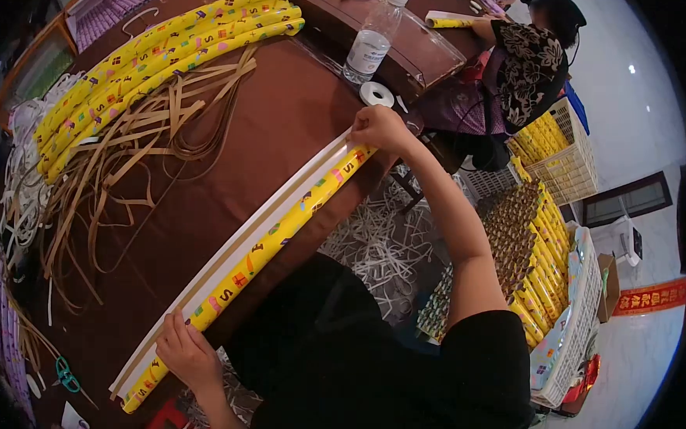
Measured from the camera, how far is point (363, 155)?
1.252 ft

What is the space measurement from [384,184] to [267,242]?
1.013 m

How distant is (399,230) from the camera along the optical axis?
126.1cm

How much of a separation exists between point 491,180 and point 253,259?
1455 millimetres

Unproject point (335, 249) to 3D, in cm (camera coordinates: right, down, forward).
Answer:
(-3.6, 16.8, 114.8)

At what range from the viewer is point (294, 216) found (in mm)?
333

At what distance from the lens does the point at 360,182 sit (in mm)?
401

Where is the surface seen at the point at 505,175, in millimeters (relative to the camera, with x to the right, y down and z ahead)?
(982, -240, 1188)

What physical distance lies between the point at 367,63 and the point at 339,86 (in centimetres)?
7.4

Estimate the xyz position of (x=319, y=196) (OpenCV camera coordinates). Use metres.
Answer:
(-0.035, -0.026, 0.350)

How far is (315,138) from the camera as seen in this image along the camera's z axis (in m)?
0.392

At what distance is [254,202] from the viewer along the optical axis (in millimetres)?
347

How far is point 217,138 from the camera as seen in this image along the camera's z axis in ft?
1.122

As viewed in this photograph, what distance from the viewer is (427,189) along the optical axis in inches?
13.39

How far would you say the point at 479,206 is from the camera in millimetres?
923

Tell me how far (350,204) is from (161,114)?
39.1 centimetres

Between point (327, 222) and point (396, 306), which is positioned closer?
point (327, 222)

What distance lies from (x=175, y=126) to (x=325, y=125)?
0.866 ft

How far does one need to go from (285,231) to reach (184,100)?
1.109 feet

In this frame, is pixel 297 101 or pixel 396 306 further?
pixel 396 306
